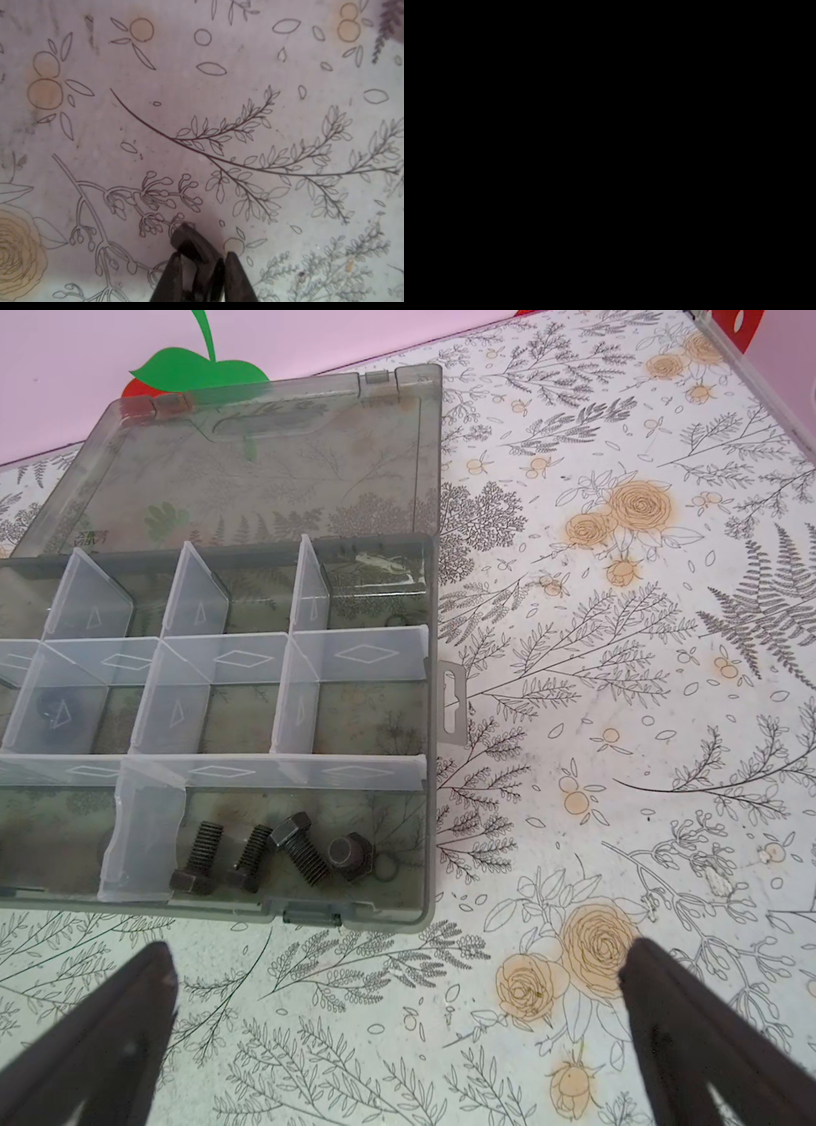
What is the separation between the fingertips and the black nut at column 201, row 282?
roughly 0.005 m

